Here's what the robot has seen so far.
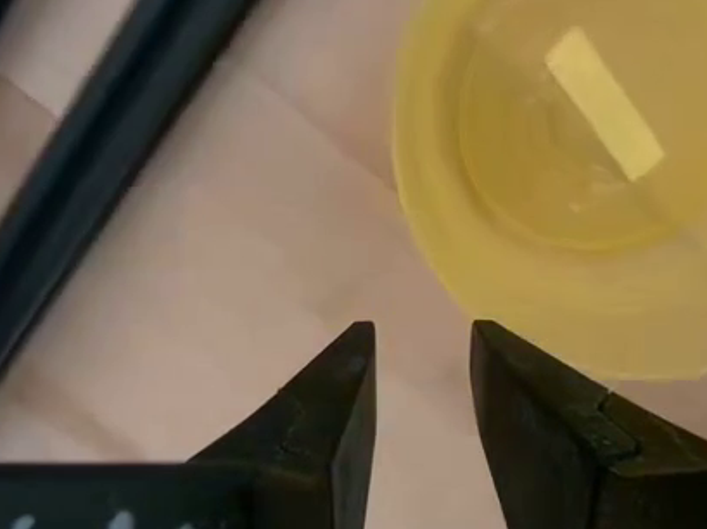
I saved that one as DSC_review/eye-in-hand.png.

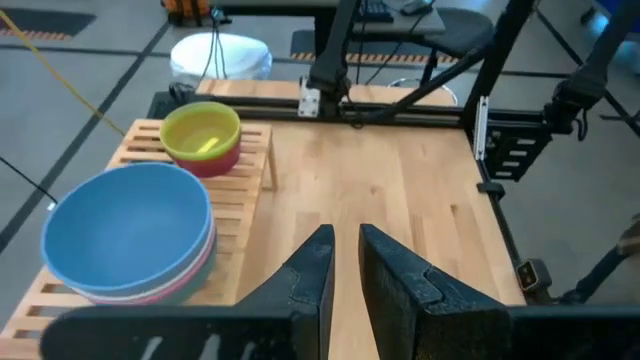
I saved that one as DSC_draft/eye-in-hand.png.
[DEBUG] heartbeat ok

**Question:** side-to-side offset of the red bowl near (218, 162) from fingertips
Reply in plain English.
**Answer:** 165 mm left or so.

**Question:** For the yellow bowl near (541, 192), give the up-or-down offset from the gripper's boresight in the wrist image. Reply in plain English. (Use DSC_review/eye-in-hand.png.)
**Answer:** It's 17 mm up.

